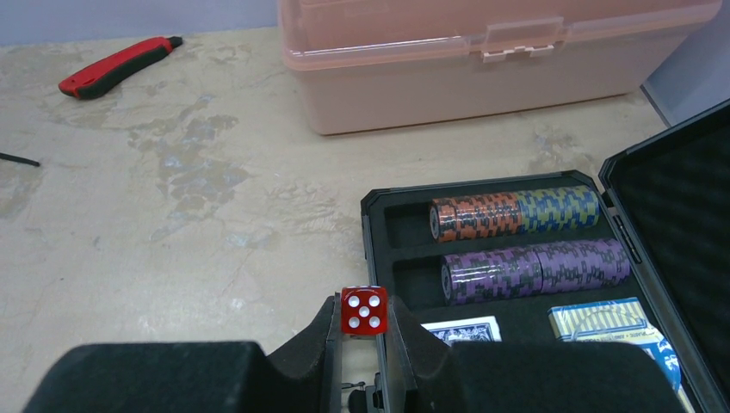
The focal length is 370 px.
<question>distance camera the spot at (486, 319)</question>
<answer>About 263 mm</answer>
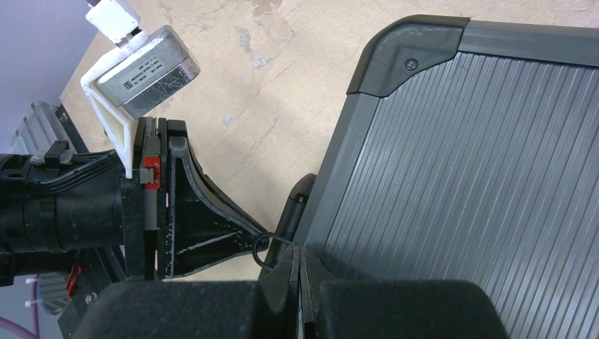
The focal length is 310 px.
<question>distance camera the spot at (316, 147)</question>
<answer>About 275 mm</answer>
